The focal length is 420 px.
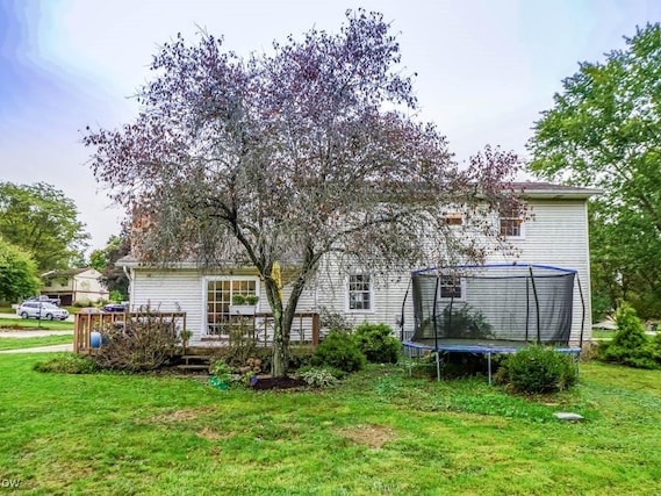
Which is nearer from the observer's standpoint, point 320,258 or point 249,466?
point 249,466

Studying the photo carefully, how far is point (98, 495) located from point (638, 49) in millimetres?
18669

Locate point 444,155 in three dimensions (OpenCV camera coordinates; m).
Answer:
(1.89, -1.55, 7.04)

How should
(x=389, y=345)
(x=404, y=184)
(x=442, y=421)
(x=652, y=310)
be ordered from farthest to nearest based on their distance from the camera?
1. (x=652, y=310)
2. (x=389, y=345)
3. (x=404, y=184)
4. (x=442, y=421)

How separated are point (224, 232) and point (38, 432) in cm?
369

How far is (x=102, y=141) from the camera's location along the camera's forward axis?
6.37 m

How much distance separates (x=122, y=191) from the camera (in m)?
6.42

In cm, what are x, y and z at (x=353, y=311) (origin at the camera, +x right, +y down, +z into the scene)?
(68, 188, 1245)

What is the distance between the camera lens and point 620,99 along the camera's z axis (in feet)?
48.4

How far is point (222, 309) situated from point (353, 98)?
7690 mm

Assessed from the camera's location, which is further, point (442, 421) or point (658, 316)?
point (658, 316)

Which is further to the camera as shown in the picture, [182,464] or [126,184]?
[126,184]

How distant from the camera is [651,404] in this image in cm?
668

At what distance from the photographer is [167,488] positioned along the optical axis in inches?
137

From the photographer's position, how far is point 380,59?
22.7 feet

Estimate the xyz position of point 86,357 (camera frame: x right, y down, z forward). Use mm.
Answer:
(-5423, 2425, 9346)

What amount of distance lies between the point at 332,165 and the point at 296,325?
249 inches

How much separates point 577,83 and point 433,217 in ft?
43.9

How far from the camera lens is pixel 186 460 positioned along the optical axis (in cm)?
412

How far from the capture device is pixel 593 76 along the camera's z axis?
51.0 feet

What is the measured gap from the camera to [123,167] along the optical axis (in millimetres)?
6275

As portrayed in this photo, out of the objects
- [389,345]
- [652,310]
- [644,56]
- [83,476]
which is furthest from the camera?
[652,310]

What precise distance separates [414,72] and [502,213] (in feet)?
9.34
